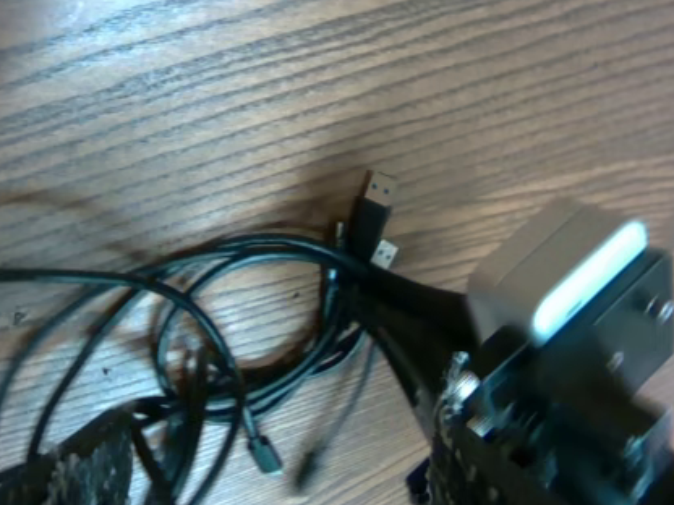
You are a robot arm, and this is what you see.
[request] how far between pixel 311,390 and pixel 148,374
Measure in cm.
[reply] 9.0 cm.
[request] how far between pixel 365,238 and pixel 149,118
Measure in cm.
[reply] 10.9 cm.
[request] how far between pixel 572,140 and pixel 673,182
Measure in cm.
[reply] 11.0 cm.
